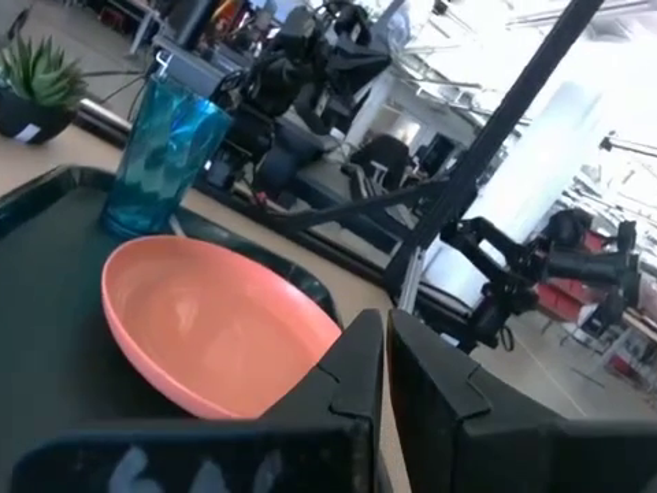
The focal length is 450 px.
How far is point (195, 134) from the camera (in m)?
0.479
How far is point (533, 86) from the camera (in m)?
0.726
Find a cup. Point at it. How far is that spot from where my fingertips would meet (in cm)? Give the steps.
Where the fingertips would meet: at (386, 329), depth ≈ 11.0 cm
Cup: at (181, 123), depth ≈ 47.0 cm
Ahead = object depth − fingertip depth = 47.0 − 11.0 = 36.0 cm
Right of the fingertips ≈ -18.4 cm
Down from the fingertips ≈ -15.4 cm
Distance = √(ahead² + right² + down²) = √(36.0² + (-18.4)² + (-15.4)²) = 43.3 cm
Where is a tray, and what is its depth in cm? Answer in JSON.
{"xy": [19, 374], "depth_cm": 28.0}
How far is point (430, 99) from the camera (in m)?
5.081
